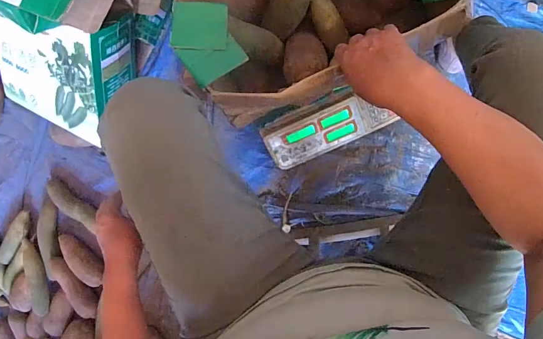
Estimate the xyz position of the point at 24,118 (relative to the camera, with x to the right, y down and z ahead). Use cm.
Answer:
(-65.2, -11.7, 87.1)

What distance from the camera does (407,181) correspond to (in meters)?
0.745

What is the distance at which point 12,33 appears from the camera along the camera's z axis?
64.5 cm

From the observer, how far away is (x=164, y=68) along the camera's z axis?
80.3cm

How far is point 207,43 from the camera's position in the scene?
0.453 m

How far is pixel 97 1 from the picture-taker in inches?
22.01

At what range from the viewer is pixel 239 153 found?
0.785m

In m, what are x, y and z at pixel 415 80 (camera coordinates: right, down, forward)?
(0.133, -0.077, 0.331)

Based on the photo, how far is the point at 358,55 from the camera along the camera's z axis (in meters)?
0.375

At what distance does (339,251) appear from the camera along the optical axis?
76.9 cm

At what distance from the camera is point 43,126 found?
2.836 feet

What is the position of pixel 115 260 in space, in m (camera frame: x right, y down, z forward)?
(-0.195, 0.121, 0.456)
